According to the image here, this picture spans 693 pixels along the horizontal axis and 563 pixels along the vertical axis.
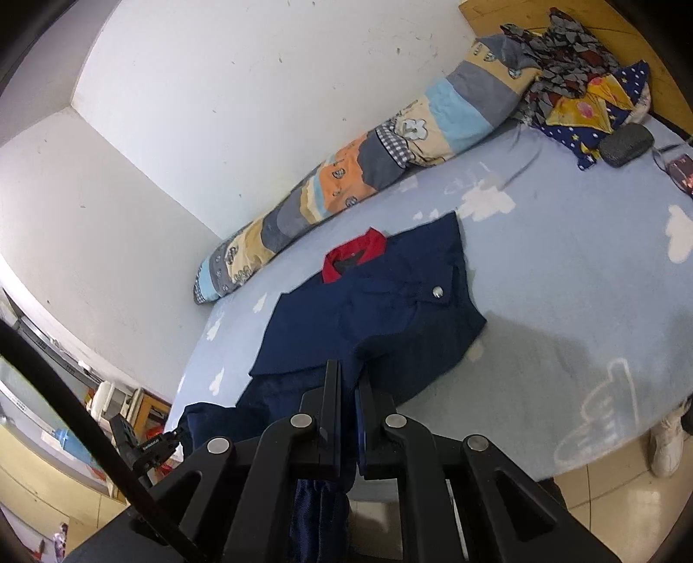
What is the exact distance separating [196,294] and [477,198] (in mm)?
1369

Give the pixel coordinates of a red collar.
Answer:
(353,256)

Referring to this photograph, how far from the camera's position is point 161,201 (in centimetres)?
134.5

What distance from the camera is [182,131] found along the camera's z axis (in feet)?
3.59

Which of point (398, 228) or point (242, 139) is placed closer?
point (398, 228)

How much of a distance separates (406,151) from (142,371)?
137.8cm

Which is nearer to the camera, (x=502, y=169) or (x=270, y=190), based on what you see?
(x=502, y=169)

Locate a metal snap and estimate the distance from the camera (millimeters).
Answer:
[438,293], 366 millimeters

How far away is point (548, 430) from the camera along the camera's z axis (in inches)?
7.32

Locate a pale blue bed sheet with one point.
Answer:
(563,282)

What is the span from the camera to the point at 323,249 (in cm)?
80.0

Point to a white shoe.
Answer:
(667,441)

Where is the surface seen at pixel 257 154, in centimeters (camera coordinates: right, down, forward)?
(-46.0, -77.8, 124.2)

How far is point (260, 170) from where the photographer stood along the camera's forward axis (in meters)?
1.31

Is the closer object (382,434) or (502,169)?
(382,434)

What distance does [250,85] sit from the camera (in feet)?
3.11

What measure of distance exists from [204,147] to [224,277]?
793 millimetres

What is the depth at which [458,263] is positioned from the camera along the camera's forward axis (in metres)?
0.39

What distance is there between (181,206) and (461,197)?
169.3cm

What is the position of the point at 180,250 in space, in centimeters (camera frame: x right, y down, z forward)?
(-96.6, -28.8, 137.1)

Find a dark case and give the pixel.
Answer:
[625,144]

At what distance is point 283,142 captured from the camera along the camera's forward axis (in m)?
1.19

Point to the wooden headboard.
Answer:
[514,13]
